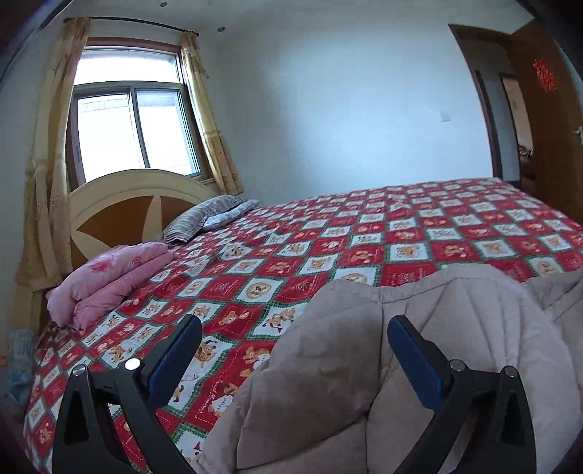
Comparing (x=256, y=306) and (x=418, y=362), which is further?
(x=256, y=306)

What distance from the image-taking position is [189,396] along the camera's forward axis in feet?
0.715

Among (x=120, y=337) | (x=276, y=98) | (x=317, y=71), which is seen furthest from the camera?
(x=276, y=98)

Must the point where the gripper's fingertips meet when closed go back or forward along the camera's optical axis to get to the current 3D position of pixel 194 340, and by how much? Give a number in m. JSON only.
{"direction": "back", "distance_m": 0.037}

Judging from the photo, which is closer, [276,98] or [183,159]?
[183,159]

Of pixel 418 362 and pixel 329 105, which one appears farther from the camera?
pixel 329 105

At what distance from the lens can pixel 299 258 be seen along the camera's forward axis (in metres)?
0.538

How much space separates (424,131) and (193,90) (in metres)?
2.058

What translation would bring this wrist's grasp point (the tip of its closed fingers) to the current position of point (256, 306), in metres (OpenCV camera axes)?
(-0.068, 0.065, 0.260)

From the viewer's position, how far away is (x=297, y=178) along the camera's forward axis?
218.6 cm

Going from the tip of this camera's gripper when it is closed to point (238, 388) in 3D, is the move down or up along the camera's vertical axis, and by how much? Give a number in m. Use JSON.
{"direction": "down", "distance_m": 0.130}

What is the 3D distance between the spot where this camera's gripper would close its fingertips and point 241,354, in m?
0.201

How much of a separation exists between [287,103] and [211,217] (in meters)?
1.497

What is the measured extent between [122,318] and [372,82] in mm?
2322

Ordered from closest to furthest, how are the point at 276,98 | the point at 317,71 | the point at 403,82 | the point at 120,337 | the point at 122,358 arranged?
the point at 122,358 < the point at 120,337 < the point at 403,82 < the point at 317,71 < the point at 276,98

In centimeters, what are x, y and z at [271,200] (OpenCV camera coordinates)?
(-24.4, -55.3, 239.1)

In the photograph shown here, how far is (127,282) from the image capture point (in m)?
0.594

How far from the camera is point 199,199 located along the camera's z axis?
5.075 feet

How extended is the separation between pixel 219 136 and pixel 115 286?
155.8 centimetres

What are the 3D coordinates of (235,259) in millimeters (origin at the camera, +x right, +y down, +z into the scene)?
(-168, 23, 631)

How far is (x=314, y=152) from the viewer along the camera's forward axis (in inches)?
79.26

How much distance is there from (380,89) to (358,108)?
0.998ft

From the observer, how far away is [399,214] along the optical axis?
0.630m

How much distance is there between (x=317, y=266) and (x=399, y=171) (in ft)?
5.803

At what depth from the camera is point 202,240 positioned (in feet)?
3.409

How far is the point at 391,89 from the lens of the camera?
1478 millimetres

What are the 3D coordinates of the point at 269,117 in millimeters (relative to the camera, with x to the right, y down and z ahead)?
(-257, -1373, 1998)
